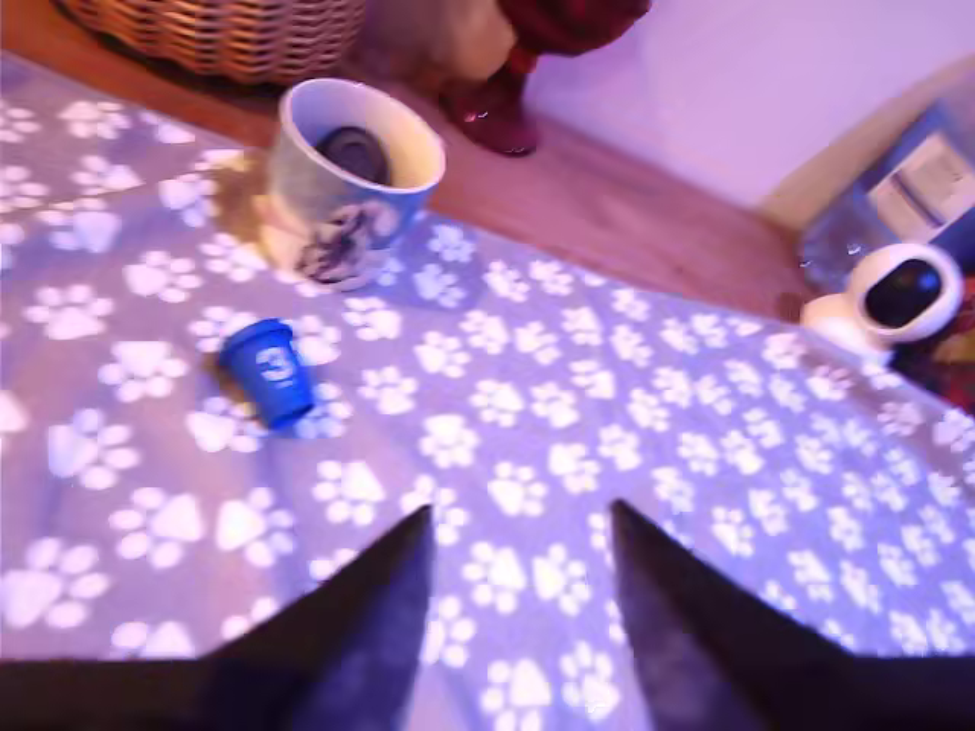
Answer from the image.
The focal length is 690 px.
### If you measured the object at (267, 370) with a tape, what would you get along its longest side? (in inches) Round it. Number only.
2

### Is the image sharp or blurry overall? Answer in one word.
Blurry

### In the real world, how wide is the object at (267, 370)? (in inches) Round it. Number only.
1

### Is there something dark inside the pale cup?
Yes, a dark round object can be seen inside the pale cup.

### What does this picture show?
A gripper points at a paw-print blanket with a small blue cup-shaped object and a larger pale cup on it, with a wicker basket and a white rounded device near the edges.

